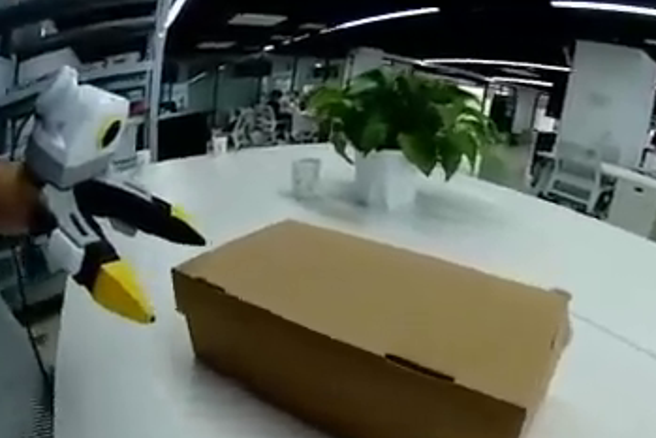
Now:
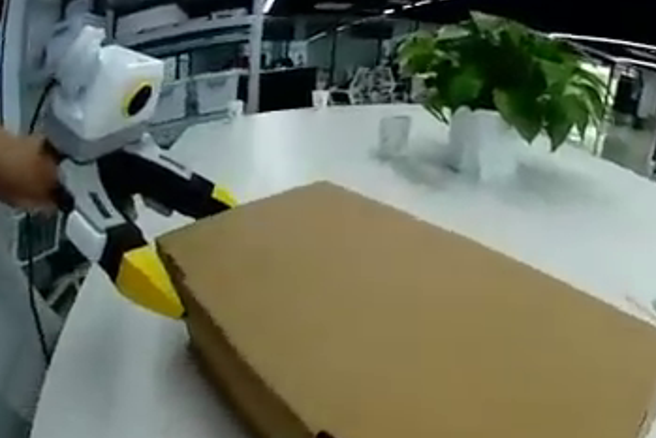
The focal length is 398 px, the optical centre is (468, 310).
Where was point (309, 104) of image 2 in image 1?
[206, 150]
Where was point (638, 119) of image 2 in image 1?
[512, 135]
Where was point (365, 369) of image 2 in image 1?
[399, 328]
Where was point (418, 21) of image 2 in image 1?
[297, 57]
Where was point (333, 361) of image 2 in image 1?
[378, 327]
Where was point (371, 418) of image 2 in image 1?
[416, 349]
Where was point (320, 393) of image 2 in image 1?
[380, 343]
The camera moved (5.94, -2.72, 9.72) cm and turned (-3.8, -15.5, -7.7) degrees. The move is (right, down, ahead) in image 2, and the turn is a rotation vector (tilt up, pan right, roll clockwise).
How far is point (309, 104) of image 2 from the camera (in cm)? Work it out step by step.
Same point in image 1: (206, 150)
Lens distortion: too large to triangulate
Estimated depth ≈ 221.6 cm
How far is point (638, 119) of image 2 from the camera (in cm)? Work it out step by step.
Same point in image 1: (512, 135)
Lens distortion: too large to triangulate
Estimated depth ≈ 510.7 cm
